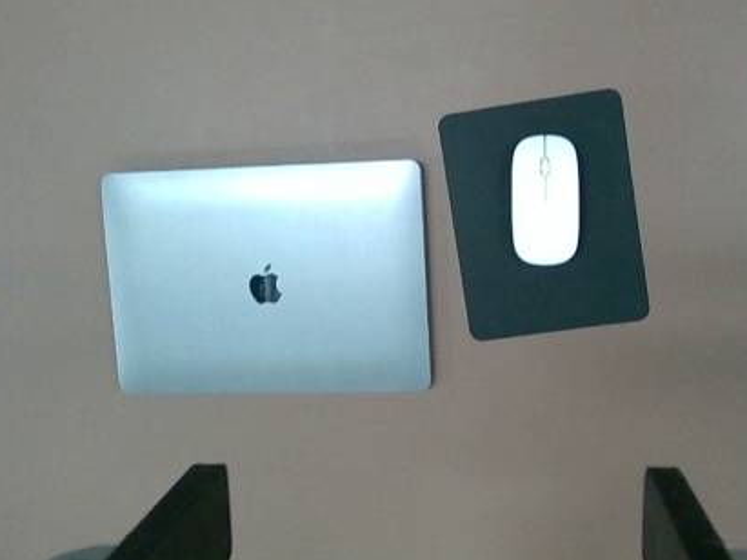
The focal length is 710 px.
If the image were cropped to keep only x >= width / 2, would the mouse be cut out?

no

Would a negative result for the width of the laptop minus the width of the mouse indicate a calculation mistake?

yes

Is the mouse less likely than the laptop to fit entirely within the robot hand?

no

Scanning the image left to right, which of the laptop or the mouse would the arm reach last?

the mouse

Reading the photo as a north-up map, which of the laptop or the mouse would you reach first when walking in from its northern edge?

the mouse

